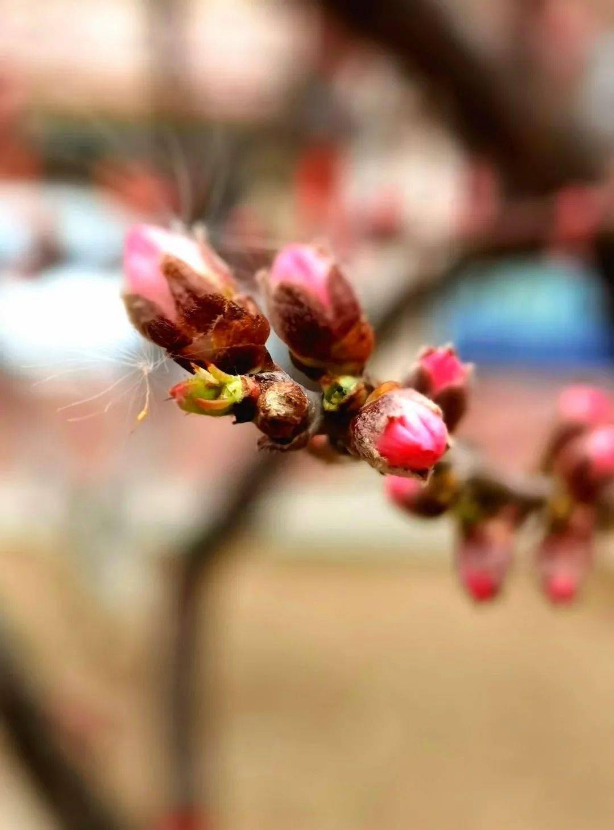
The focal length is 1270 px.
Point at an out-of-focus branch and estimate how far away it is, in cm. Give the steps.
Pixel: (187, 613)
Endpoints: (178, 804), (260, 453)
Span in the image = sqrt((260 - 178)^2 + (804 - 453)^2) = 360 px
Physical span ≈ 9.0 cm
Depth = focal length * physical span / span in the image = 1270 * 9.0 / 360 = 31.8 cm
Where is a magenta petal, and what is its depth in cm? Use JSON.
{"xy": [150, 261], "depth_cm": 8.7}
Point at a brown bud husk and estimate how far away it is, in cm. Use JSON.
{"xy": [203, 322], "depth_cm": 8.2}
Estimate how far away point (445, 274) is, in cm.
26.4
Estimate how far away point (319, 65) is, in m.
0.31
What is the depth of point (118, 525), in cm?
40.8
